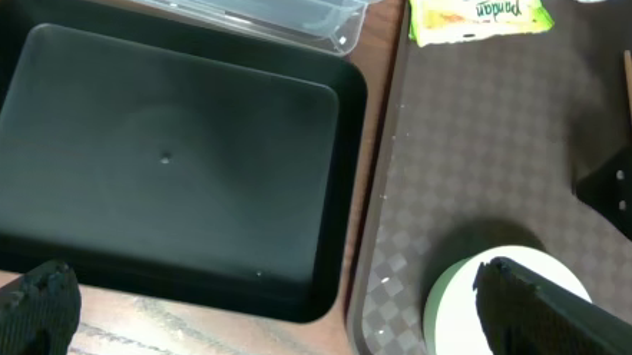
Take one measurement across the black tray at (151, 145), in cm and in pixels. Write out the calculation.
Physical size ~ 19.5 cm
Opposite edges: (119, 290), (167, 21)
Size in the image = sqrt((167 - 119)**2 + (290 - 21)**2) = 273 px
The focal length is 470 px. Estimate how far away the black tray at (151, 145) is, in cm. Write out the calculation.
Distance from the camera = focal length * physical size / size in the image = 470 * 19.5 / 273 = 33.6 cm
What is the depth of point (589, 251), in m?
0.374
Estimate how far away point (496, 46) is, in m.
0.407
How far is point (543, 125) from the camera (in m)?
0.395
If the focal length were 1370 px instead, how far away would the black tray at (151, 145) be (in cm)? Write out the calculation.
Distance from the camera = focal length * physical size / size in the image = 1370 * 19.5 / 273 = 97.9 cm
